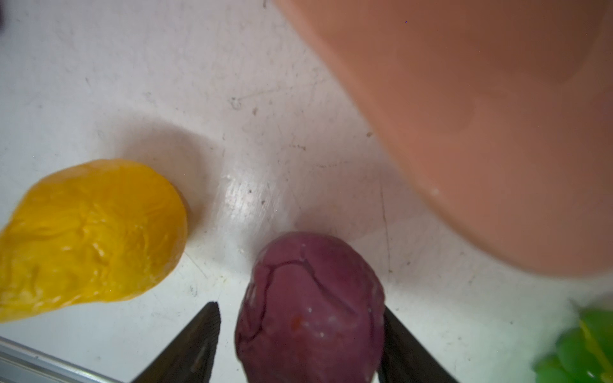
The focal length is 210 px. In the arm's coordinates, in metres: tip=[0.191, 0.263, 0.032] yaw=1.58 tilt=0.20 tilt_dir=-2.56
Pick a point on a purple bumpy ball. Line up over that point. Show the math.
Purple bumpy ball: pixel (311, 308)
Spot straight below the gripper: (297, 277)
Error right in the picture ≈ 0.009 m
Error up in the picture ≈ 0.026 m (as if seen from straight overhead; perspective puts the point's pixel below the landing spot)
Picture right, in the arm's axes = (cos(yaw), sin(yaw)) = (cos(1.58), sin(1.58)) = (-0.009, 1.000)
Picture up, in the arm's axes = (-sin(yaw), cos(yaw)) = (-1.000, -0.009)
Move = error right × picture right + error up × picture up = 0.009 × (-0.009, 1.000) + 0.026 × (-1.000, -0.009) = (-0.026, 0.009) m
Goal = tip + move = (0.191, 0.263) + (-0.026, 0.009) = (0.165, 0.272) m
Distance to move = √((-0.026)² + 0.009²) = 0.028 m
Lined up before the move (within 0.02 m)? 0.028 ≥ 0.02, so no
